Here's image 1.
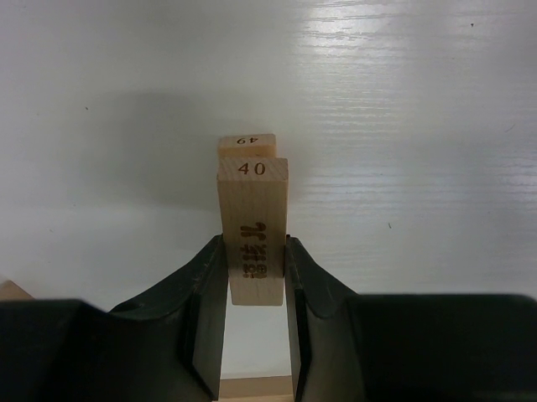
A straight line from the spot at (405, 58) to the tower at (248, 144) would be 7.3 cm long.
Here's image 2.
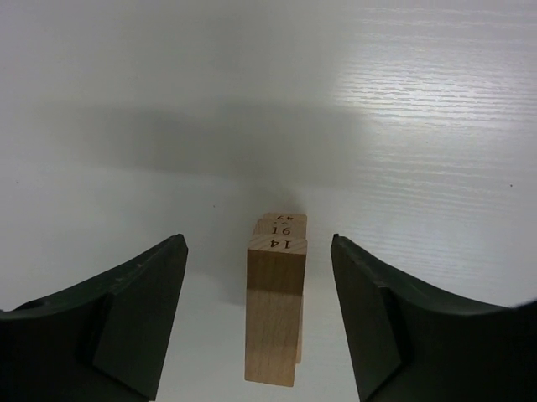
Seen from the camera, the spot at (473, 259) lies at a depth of 18.5 cm.
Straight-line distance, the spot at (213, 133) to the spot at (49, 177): 10.9 cm.
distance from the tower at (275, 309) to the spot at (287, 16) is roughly 13.5 cm
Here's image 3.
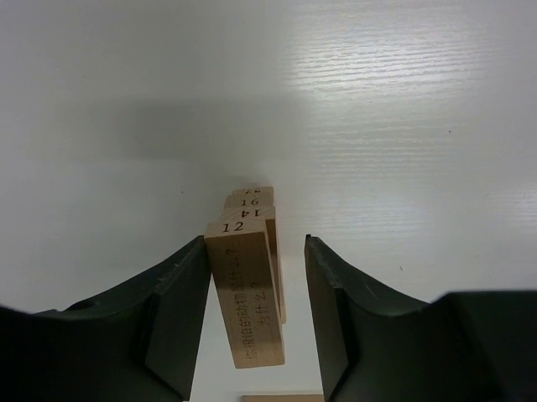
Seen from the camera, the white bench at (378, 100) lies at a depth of 17.9 cm.
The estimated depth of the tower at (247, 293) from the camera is 14.0 cm.
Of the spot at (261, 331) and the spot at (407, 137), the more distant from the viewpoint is the spot at (407, 137).
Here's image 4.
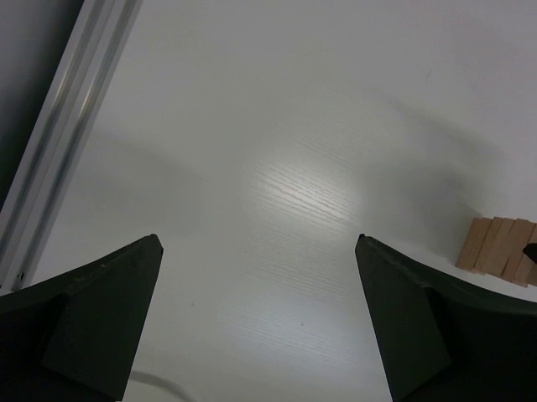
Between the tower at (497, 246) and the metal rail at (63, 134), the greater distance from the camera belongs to the tower.
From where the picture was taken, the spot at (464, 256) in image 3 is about 22.0 cm away.
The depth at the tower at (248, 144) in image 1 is 13.8 cm.
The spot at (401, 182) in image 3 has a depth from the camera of 19.9 cm.
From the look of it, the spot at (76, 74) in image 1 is 13.3 cm from the camera.
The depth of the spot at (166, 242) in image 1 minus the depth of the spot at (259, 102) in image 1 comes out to 3.4 cm.
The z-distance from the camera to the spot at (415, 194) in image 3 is 20.2 cm.
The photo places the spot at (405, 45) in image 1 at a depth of 13.0 cm.
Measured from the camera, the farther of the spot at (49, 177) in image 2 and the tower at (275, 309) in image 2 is the spot at (49, 177) in image 2.
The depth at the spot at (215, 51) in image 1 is 13.0 cm.
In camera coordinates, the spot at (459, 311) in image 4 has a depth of 6.8 cm.
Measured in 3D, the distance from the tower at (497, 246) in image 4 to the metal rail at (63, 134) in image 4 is 52.3 cm.
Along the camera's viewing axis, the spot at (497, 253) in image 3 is 21.9 cm out.
